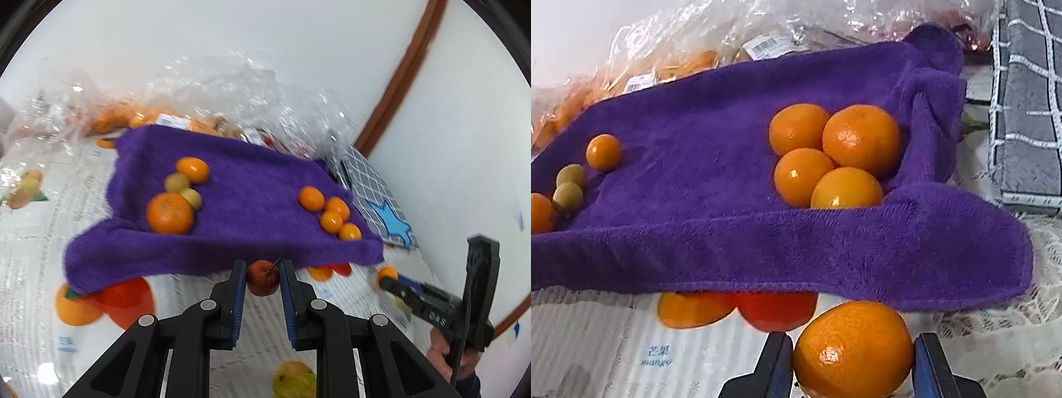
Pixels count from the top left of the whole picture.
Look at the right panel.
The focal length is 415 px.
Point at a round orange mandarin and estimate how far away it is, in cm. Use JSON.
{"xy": [852, 355], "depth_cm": 10.8}
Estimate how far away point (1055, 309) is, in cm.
14.8
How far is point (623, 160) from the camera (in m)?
0.305
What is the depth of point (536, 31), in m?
0.414
